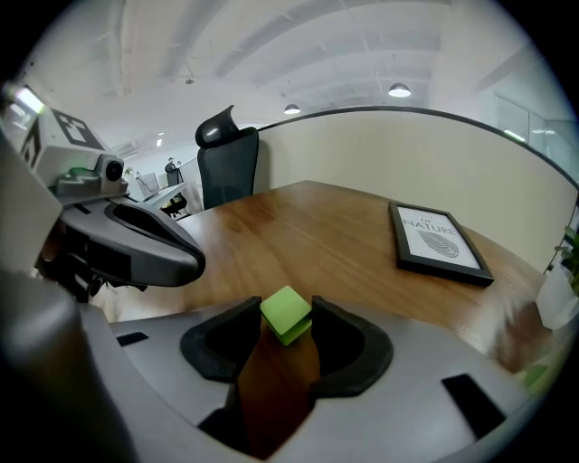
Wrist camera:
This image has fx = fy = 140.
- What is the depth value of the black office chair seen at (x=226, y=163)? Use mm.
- 670 millimetres.
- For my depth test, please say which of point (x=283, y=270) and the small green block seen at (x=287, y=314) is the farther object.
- Point (x=283, y=270).
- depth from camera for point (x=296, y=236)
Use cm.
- 22.4 centimetres.
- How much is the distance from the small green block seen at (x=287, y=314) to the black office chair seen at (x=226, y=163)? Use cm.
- 78.9 centimetres.
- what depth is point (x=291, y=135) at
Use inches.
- 20.6 inches.
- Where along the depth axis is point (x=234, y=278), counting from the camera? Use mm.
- 158 millimetres.
